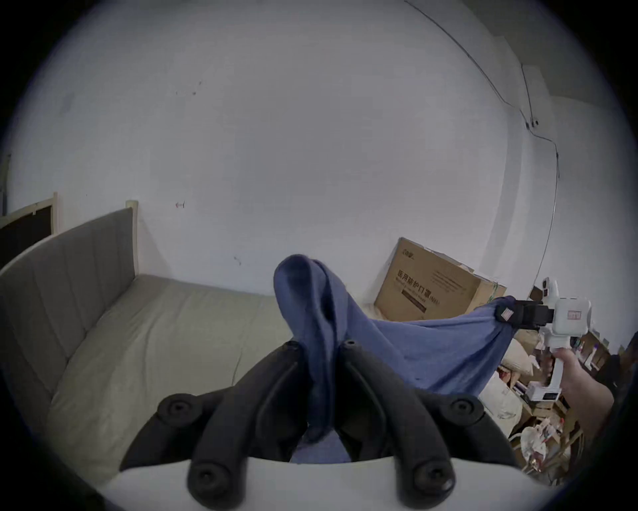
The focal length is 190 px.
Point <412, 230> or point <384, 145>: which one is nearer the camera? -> point <384, 145>
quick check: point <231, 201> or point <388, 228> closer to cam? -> point <231, 201>
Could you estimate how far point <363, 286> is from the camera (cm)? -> 117.6
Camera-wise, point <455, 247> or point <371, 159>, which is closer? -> point <371, 159>
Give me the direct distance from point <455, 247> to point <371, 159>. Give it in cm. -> 105.8
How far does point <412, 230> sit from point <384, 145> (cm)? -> 56.5
